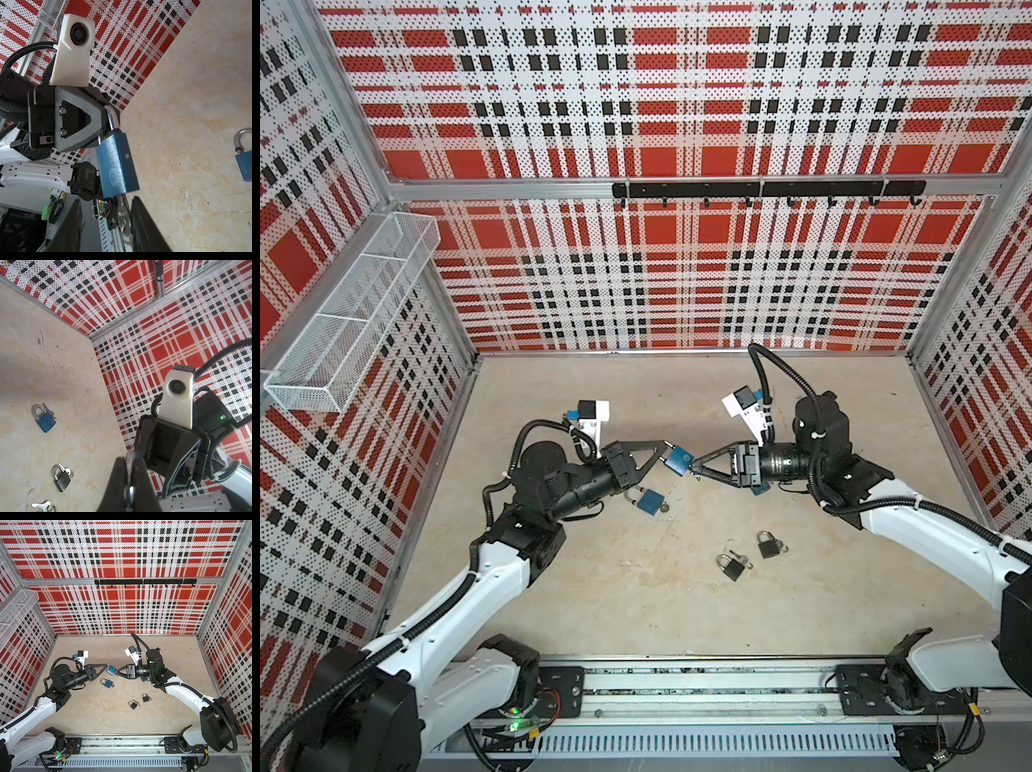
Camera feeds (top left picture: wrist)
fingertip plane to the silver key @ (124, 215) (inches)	8.3
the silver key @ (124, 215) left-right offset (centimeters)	right by 5.7
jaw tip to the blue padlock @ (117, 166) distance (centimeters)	2.5
